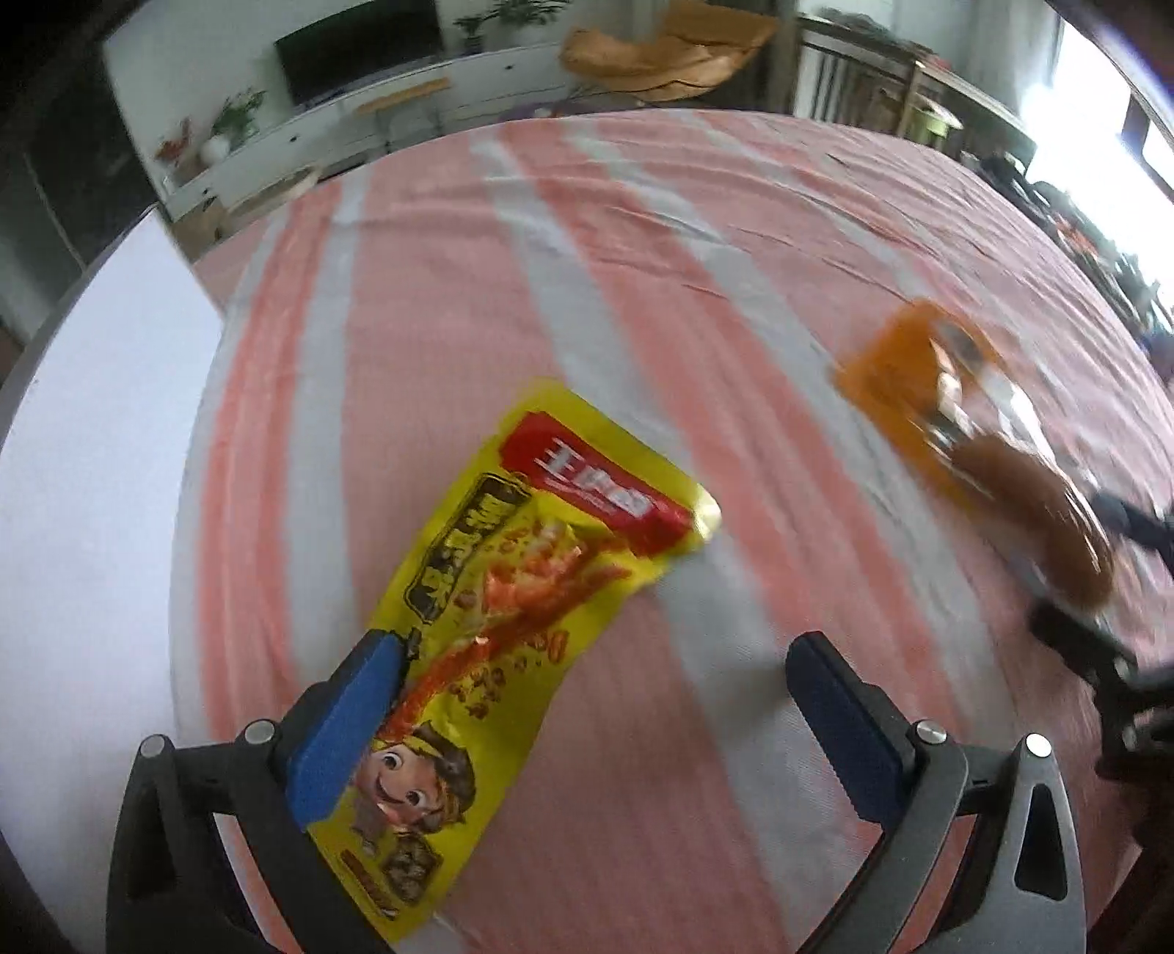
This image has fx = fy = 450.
1. Tell me how wide the red label is. Reply in plain English.
1.4 cm wide.
2. Let me know the length of the red label. Reply in plain English.
Around 5.1 cm long.
3. For the log: distance between the yellow pack at (564,514) and the red label at (552,455)? Reply in plain English.
Straight line: 1.6 cm.
